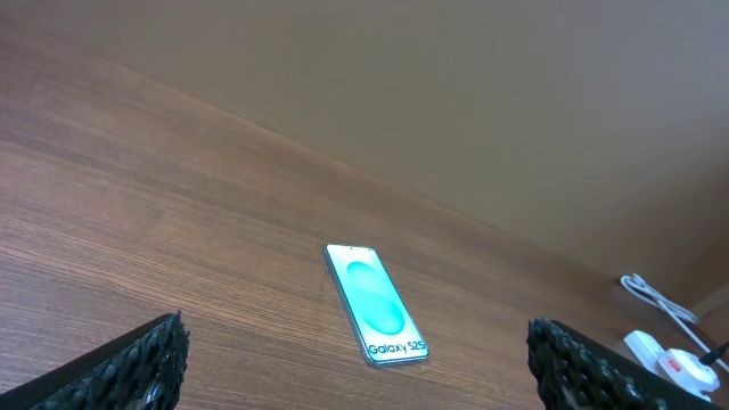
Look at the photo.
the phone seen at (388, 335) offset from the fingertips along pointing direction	19 centimeters
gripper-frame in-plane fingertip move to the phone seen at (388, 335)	Right by 2 centimeters, down by 19 centimeters
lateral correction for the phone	Right by 2 centimeters
